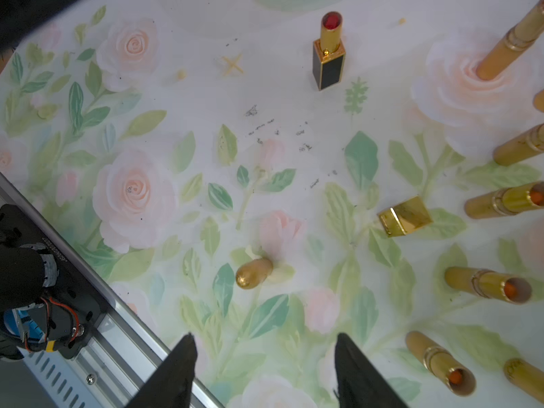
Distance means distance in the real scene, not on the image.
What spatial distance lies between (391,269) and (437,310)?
4.7 centimetres

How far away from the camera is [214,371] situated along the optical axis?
8.52 inches

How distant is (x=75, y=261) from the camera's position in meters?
0.255

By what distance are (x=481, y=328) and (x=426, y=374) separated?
0.189 feet

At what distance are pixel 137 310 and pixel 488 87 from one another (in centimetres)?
39.9

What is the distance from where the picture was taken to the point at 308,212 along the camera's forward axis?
226 millimetres

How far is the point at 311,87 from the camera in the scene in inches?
9.63

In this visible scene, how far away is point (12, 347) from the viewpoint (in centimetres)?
23.8

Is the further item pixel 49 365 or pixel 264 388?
pixel 49 365

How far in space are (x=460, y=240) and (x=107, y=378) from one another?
0.368m

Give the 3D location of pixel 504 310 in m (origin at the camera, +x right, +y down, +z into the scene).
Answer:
(0.191, 0.082, 0.192)

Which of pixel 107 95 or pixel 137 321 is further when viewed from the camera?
pixel 107 95

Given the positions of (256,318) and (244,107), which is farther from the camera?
(244,107)

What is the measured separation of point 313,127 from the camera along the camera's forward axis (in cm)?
23.8

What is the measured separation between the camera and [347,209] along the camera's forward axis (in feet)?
0.724

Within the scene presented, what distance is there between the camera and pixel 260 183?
237mm

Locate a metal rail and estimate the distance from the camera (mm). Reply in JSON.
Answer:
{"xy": [83, 266], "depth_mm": 253}

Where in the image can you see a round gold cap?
(255, 273)

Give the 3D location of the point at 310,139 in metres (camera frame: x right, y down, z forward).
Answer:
(0.038, -0.060, 0.236)
